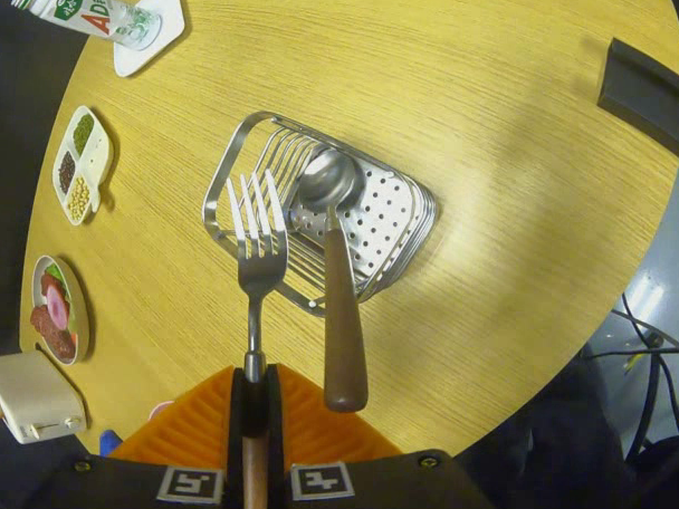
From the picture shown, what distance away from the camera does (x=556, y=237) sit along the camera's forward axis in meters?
0.191

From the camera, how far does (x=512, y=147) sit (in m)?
0.204

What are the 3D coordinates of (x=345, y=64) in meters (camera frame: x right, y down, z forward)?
(0.013, -0.171, 0.255)

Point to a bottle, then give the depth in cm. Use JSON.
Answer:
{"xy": [86, 13], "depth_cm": 26.1}

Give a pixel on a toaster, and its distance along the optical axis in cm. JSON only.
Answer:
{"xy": [31, 396], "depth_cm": 40.6}

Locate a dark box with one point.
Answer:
[648, 96]

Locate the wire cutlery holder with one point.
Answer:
[393, 219]

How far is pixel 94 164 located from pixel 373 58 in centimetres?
39.2

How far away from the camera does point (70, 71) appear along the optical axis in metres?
0.481

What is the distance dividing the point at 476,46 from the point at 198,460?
0.969ft

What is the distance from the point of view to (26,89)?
0.425 metres

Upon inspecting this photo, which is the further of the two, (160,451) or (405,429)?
(405,429)

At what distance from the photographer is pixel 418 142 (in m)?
0.235

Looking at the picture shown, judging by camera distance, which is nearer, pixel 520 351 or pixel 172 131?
pixel 520 351

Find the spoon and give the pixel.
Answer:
(335, 258)

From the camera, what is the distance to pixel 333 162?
23.6 cm

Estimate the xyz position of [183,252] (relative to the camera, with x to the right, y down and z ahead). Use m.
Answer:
(-0.152, 0.000, 0.338)

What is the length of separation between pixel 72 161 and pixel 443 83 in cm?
52.8

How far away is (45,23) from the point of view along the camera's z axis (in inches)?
14.57

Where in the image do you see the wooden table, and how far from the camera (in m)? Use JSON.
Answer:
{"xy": [427, 35], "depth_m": 0.223}

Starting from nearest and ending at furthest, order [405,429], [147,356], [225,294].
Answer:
[405,429], [225,294], [147,356]

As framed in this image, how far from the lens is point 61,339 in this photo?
448 mm

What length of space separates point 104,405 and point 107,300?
0.225 meters
